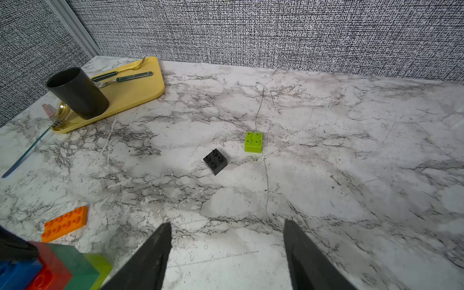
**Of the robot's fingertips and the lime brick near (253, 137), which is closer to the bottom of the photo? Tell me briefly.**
The robot's fingertips are nearer the bottom of the photo than the lime brick near (253, 137).

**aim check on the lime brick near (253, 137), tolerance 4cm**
no

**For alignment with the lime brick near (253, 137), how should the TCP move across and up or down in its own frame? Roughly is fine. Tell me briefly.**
Move the gripper 5cm right and 5cm down.

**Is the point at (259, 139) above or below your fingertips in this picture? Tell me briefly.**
In the picture, the point at (259, 139) is above the fingertips.

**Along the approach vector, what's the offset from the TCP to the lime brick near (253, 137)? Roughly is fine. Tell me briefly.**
Close to 22cm.

